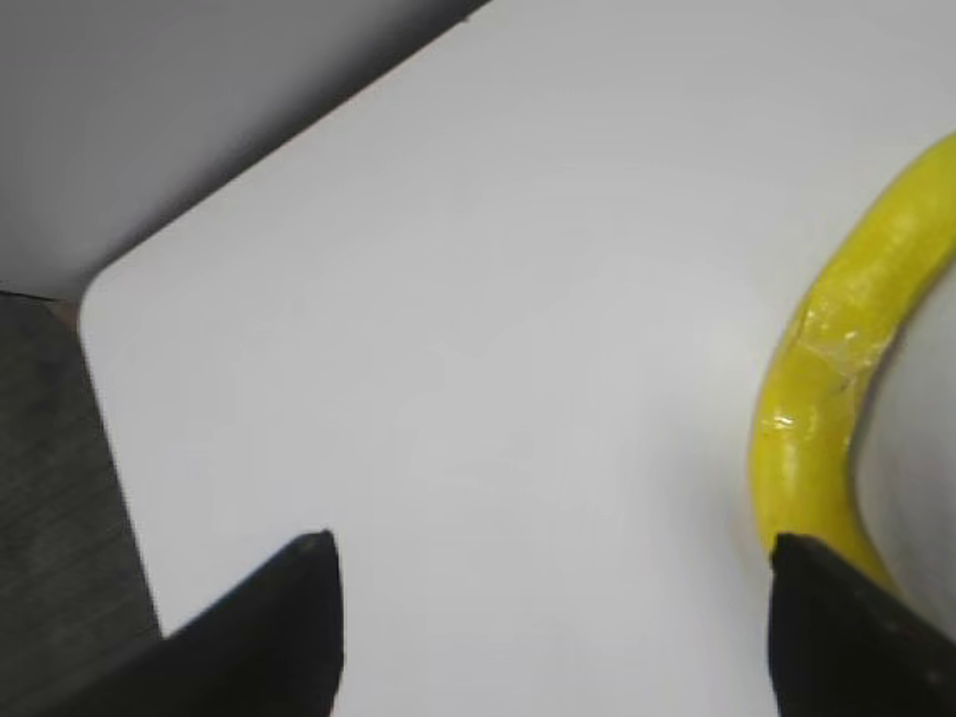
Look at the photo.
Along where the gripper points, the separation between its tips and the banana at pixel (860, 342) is 5.6 in.
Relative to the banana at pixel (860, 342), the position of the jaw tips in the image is lower.
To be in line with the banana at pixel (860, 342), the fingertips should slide 3.8 in to the right.
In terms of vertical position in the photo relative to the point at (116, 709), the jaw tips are further up.
